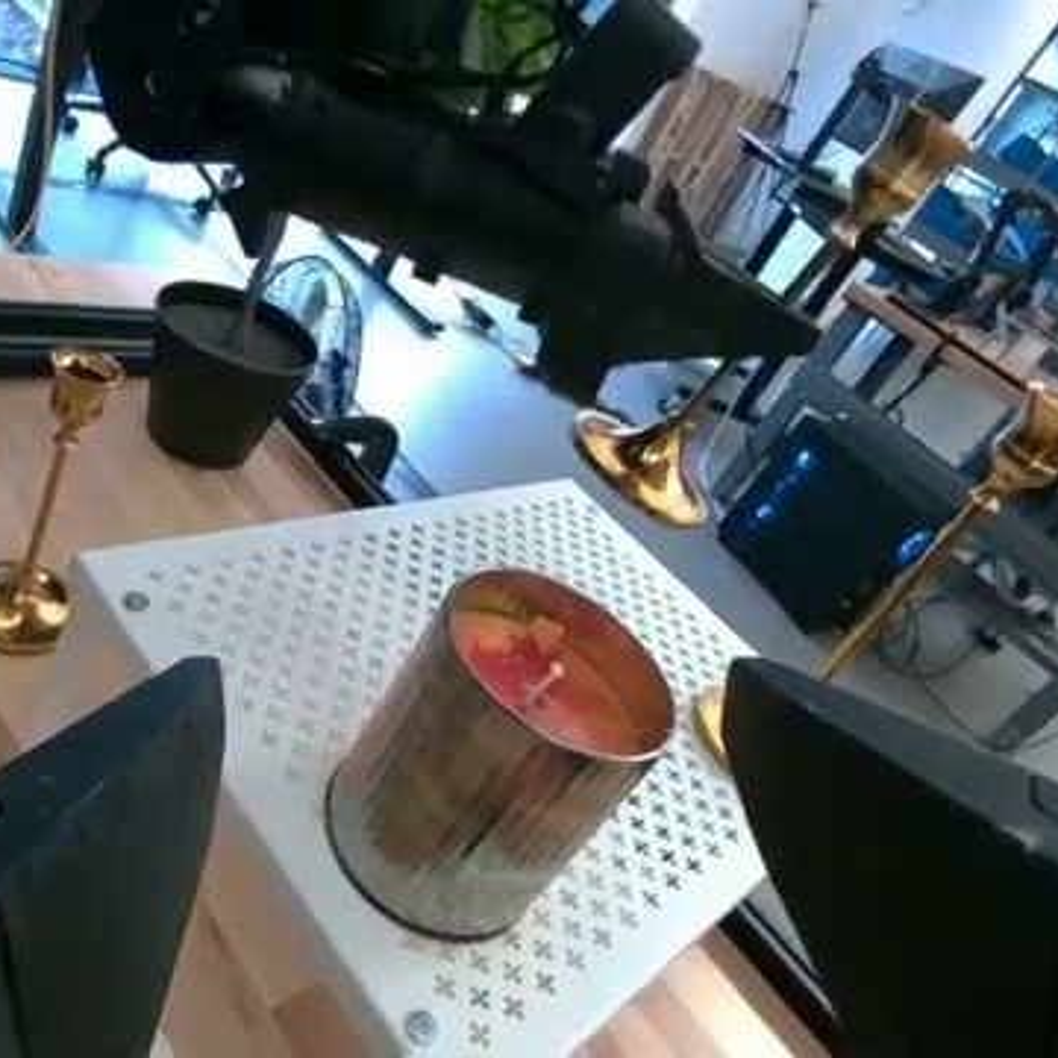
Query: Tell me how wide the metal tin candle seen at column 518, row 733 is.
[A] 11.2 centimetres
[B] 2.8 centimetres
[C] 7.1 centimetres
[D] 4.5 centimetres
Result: C
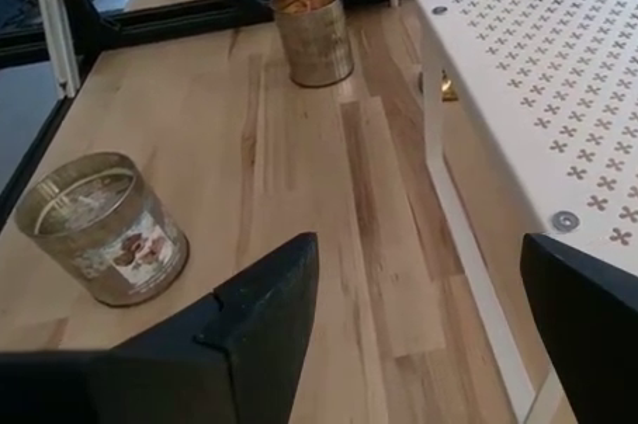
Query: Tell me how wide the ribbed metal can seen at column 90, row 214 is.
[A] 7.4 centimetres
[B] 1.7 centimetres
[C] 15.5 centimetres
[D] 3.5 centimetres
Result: A
